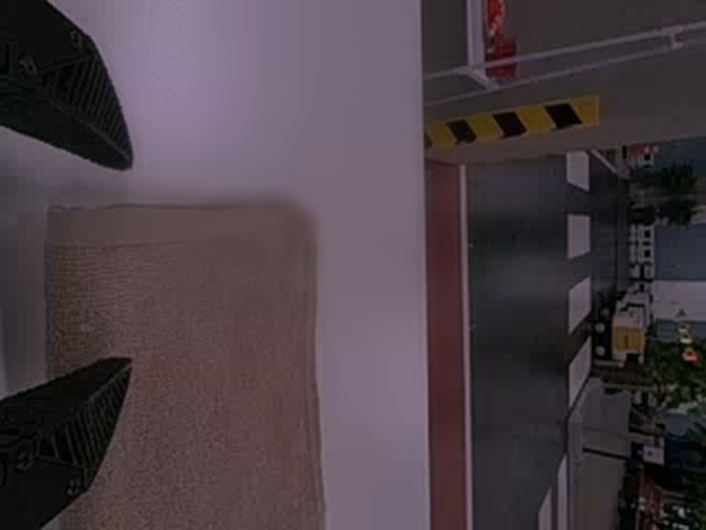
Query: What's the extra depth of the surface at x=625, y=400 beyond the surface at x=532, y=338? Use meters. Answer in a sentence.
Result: The surface at x=625, y=400 is farther from the camera than the surface at x=532, y=338 by 4.46m.
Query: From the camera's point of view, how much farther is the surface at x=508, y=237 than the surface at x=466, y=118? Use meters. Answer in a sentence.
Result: The depth of the surface at x=508, y=237 exceeds that of the surface at x=466, y=118 by 1.89m.
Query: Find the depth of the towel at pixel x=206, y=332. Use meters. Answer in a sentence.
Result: In camera coordinates, the towel at pixel x=206, y=332 has a depth of 0.25m.
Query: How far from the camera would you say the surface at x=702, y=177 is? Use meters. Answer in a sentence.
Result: From the lens, the surface at x=702, y=177 is about 12.19m away.
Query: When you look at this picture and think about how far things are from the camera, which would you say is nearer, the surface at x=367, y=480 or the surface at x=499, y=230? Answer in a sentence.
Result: Comparing how far the surface at x=367, y=480 and the surface at x=499, y=230 are from the camera, the nearer is the surface at x=367, y=480.
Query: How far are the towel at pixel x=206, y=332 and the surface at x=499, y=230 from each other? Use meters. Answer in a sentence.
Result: The Euclidean distance from the towel at pixel x=206, y=332 to the surface at x=499, y=230 measures 3.62m.
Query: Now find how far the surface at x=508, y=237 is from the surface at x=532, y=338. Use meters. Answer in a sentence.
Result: The distance separating the surface at x=532, y=338 and the surface at x=508, y=237 is roughly 1.21m.
